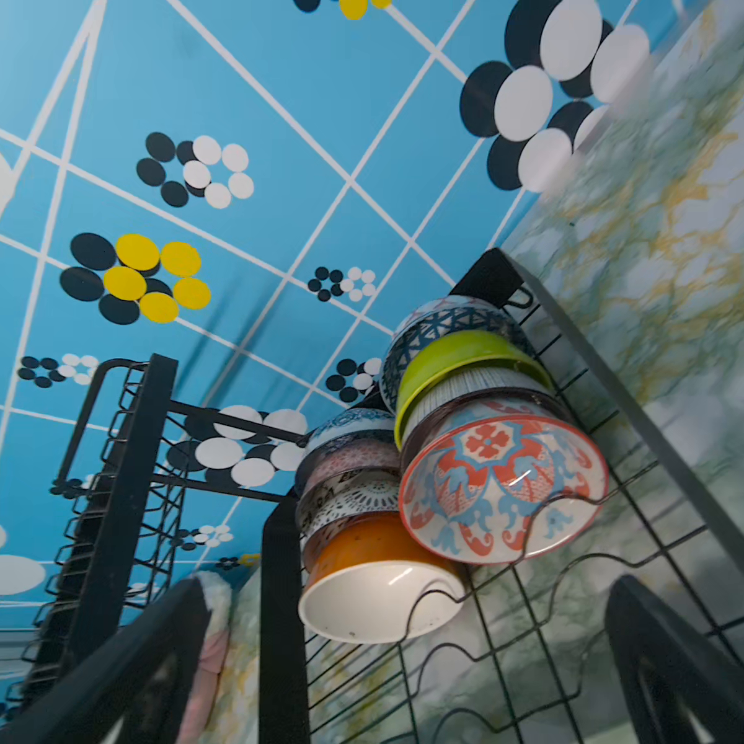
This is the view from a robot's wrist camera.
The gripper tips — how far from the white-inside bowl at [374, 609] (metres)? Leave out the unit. 0.277
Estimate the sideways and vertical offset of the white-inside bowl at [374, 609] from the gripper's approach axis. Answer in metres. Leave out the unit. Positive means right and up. [-0.017, -0.228]
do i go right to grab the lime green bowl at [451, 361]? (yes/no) Yes
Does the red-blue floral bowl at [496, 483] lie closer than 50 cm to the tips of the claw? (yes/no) Yes
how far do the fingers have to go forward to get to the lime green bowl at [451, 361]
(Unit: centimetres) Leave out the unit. 17.0
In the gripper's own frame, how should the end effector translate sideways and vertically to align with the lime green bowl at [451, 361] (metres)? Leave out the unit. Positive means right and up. [0.034, -0.026]
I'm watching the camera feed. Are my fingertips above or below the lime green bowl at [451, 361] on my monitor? Below
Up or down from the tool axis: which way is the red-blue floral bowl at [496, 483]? down
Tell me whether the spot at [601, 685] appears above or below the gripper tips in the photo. Below
